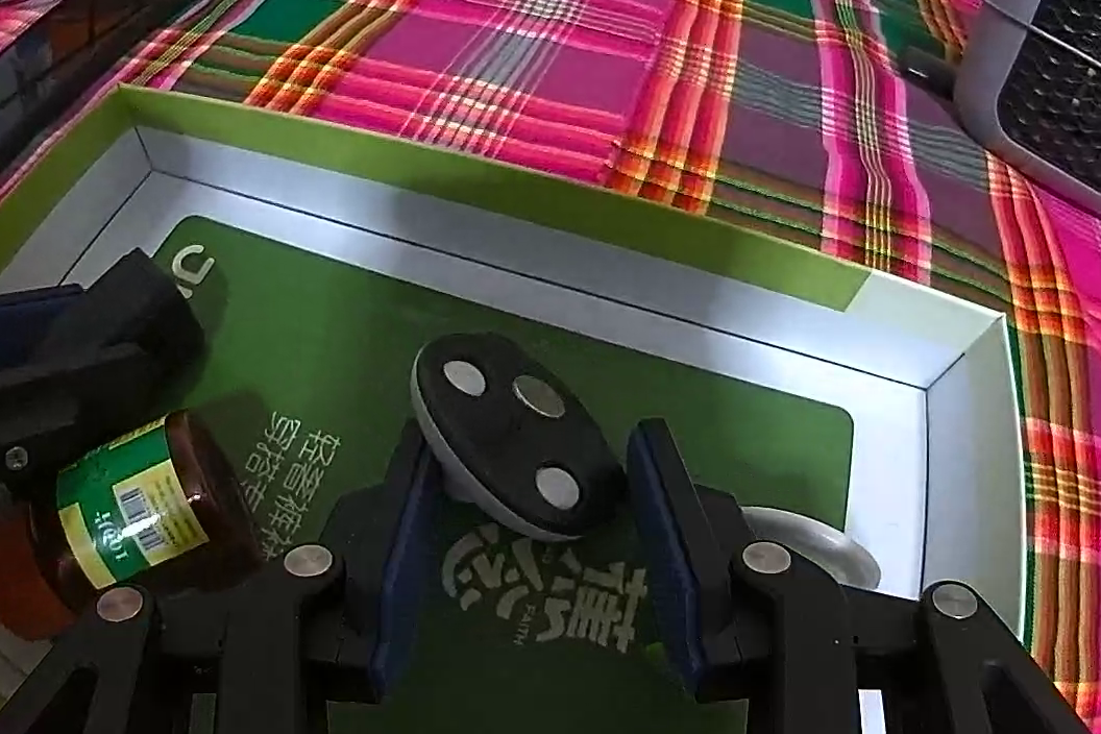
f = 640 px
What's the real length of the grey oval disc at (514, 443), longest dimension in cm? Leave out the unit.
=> 4.5
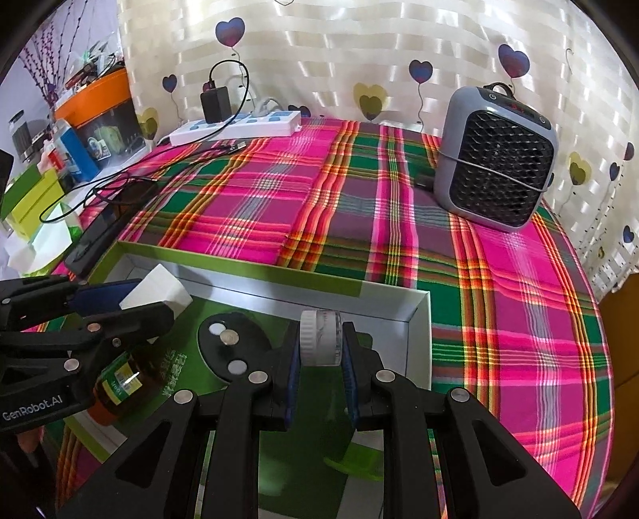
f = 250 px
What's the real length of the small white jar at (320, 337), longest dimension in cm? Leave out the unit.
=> 2.6
